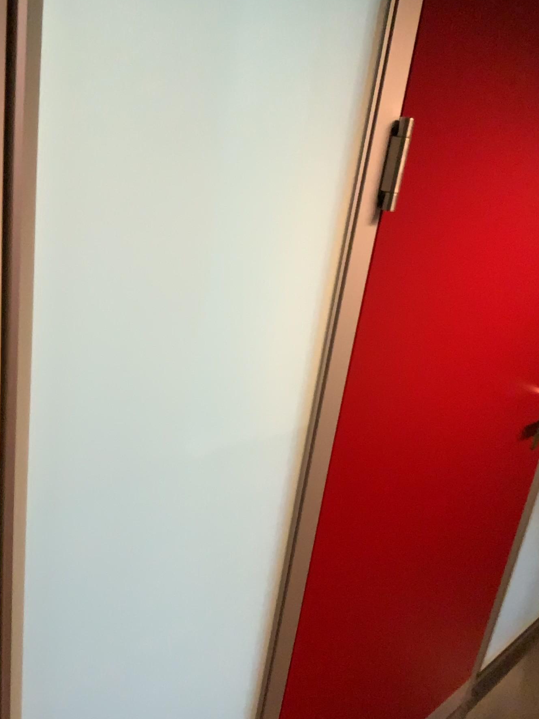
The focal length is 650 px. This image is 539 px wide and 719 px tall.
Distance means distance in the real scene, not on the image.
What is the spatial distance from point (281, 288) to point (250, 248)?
8 centimetres

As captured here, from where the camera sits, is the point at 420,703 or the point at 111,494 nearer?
the point at 111,494

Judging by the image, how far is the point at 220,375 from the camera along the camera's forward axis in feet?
2.68

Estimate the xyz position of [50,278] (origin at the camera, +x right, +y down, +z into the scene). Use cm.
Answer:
(-21, -8, 61)

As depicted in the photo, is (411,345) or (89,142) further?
(411,345)

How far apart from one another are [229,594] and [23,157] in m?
0.71

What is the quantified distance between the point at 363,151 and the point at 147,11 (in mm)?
355

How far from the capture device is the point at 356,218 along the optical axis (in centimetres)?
89

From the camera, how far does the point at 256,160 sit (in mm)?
734

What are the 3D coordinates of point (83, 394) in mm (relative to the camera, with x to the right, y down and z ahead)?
(-194, 36, 680)

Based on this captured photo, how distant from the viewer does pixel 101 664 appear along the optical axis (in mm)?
843

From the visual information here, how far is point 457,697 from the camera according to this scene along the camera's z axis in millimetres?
1970

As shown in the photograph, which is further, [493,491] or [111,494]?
[493,491]

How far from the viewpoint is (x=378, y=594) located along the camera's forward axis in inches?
53.3

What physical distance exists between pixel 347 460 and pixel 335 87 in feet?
1.91

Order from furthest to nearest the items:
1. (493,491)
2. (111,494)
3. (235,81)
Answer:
(493,491) > (111,494) > (235,81)

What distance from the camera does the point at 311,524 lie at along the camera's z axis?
3.51 ft

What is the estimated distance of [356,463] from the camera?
1109mm

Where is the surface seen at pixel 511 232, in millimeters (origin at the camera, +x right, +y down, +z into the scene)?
(452, -236, 1217)

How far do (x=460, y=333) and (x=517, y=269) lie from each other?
200mm

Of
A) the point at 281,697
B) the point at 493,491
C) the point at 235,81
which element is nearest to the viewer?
the point at 235,81

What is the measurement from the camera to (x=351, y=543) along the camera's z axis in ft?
3.92

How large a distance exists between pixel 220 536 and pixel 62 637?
9.7 inches
